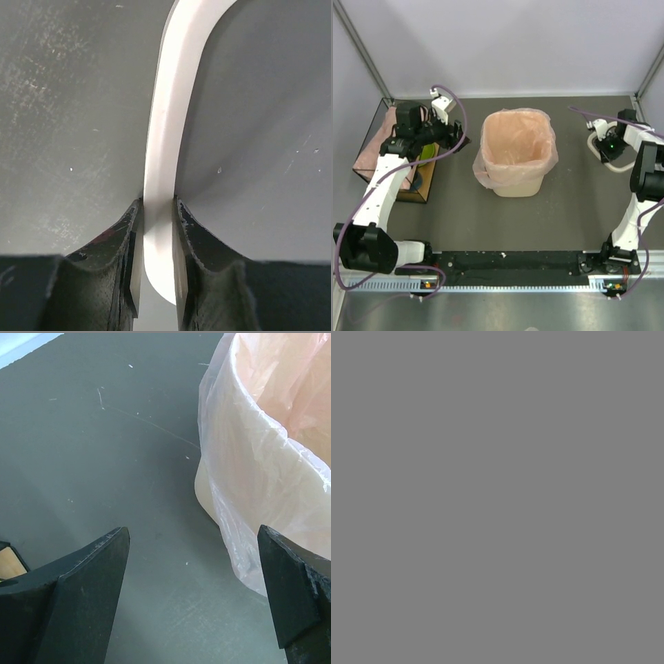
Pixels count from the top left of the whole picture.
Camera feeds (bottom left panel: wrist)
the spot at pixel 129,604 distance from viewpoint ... 36.4 cm
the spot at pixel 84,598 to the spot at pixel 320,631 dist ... 7.6 cm
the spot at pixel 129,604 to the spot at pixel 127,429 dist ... 25.7 cm
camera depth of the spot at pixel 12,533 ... 38.2 cm
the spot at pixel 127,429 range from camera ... 42.7 cm
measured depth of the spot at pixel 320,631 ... 7.3 cm
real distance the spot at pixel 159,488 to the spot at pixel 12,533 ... 20.8 cm
